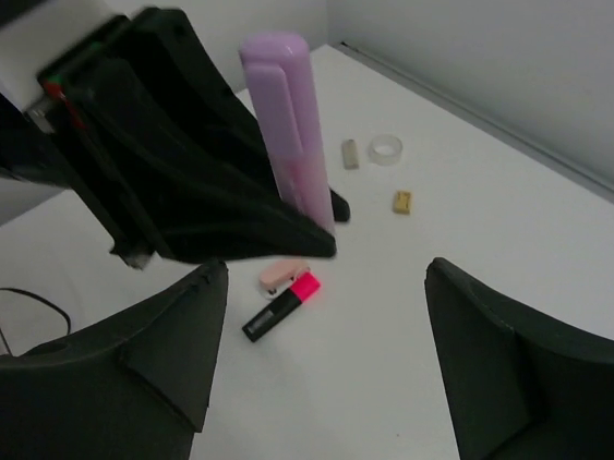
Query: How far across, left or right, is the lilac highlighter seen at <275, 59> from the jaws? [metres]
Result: About 0.016 metres left.
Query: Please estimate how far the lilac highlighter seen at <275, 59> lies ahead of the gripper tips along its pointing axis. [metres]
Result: 0.046 metres more.
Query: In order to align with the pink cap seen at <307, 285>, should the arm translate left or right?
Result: Hmm, left.
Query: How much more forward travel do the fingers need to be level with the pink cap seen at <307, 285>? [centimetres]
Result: Something like 19.0 centimetres.
